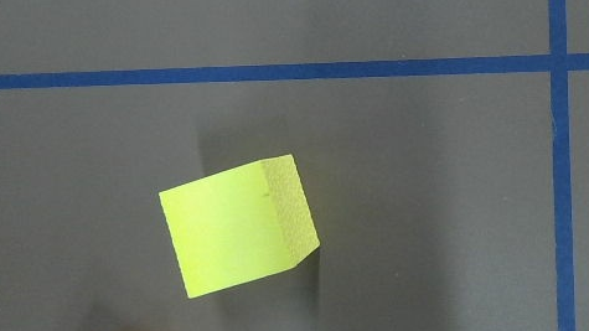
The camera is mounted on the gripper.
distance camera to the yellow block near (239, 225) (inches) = 12
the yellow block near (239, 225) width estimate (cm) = 8
